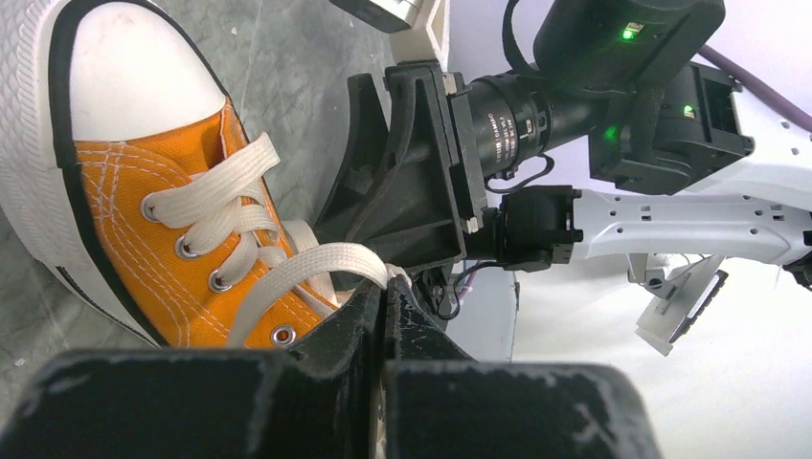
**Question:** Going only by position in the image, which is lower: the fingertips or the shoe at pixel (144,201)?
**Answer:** the fingertips

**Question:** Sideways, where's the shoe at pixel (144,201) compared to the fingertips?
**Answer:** 7.3 cm left

